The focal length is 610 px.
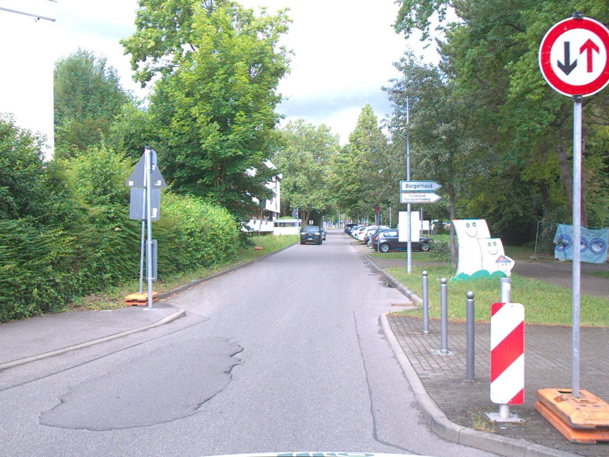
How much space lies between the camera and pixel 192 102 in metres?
27.2

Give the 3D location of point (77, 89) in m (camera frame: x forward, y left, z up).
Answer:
(31.51, 11.71, 6.84)

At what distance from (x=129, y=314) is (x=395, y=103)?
1399 cm

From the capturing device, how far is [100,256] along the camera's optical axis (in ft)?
40.7

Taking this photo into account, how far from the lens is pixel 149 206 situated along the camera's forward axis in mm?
11294

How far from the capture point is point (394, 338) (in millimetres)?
9068

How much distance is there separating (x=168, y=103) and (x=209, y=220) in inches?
366

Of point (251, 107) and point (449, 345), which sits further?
point (251, 107)

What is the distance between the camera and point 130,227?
13937 mm

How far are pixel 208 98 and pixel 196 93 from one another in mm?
770

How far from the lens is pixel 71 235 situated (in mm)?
11214

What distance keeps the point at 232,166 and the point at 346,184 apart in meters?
33.9

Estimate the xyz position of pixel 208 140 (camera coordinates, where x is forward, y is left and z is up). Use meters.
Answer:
(26.21, 4.12, 3.57)

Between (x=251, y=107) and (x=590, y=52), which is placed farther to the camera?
(x=251, y=107)

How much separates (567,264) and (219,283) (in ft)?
59.9

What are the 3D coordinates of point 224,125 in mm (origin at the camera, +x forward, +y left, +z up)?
(27674, 3604, 4433)

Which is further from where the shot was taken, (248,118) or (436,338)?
(248,118)

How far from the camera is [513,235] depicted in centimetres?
4895

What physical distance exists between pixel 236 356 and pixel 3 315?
424cm

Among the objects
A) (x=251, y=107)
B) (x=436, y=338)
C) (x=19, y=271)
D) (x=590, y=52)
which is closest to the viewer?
(x=590, y=52)

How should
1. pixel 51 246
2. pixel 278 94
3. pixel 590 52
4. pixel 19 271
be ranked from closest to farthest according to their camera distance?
pixel 590 52
pixel 19 271
pixel 51 246
pixel 278 94

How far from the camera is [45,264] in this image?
1038cm

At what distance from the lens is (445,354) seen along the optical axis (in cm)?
779
